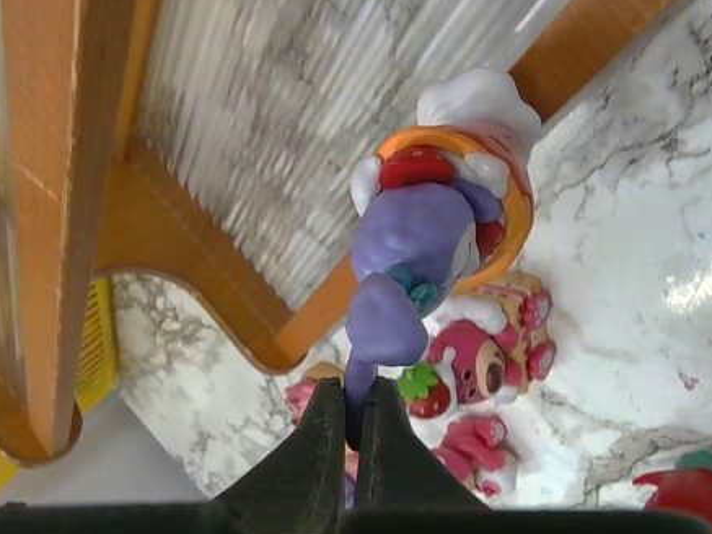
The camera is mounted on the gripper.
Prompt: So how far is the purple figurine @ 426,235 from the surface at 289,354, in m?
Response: Approximately 0.263 meters.

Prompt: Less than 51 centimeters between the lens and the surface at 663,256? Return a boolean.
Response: True

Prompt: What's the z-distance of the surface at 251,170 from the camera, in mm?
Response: Depth: 365 millimeters.

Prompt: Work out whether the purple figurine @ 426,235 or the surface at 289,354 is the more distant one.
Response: The surface at 289,354 is more distant.

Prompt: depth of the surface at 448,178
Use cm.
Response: That's 15.9 centimeters.

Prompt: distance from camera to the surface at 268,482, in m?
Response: Its depth is about 0.086 meters.

